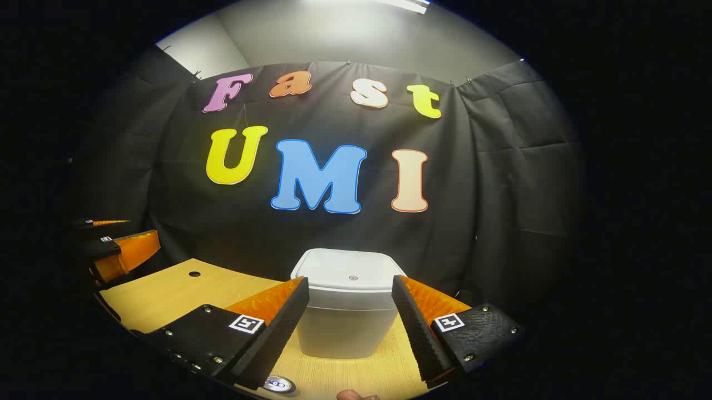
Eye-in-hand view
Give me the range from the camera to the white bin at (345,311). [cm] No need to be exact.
Depth: 22 centimeters.
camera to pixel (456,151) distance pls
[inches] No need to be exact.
28 inches.
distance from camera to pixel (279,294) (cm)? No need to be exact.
11 centimeters.
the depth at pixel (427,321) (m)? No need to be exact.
It's roughly 0.07 meters from the lens.
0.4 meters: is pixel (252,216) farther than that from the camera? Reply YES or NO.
YES
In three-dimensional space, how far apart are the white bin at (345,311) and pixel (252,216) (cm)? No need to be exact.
57 centimeters
